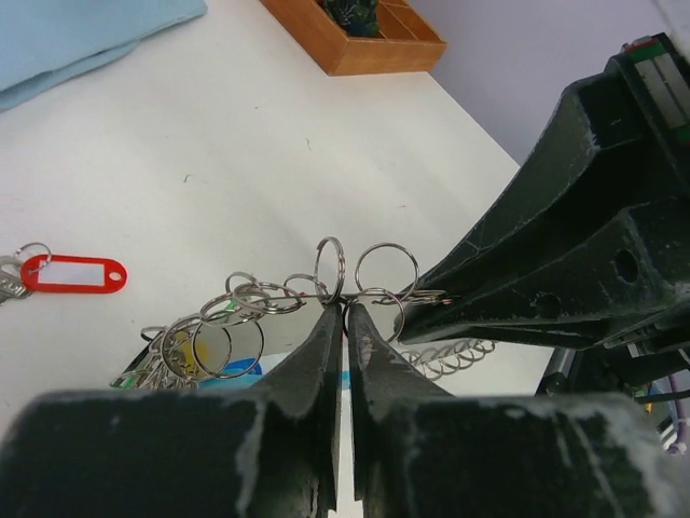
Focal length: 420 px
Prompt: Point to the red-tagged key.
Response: [70, 273]

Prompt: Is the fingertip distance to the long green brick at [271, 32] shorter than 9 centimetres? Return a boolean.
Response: I can't see the long green brick here.

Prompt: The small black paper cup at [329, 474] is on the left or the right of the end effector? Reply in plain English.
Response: I can't tell, because I don't see any small black paper cup.

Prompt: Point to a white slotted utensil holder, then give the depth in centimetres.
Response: I can't spot any white slotted utensil holder.

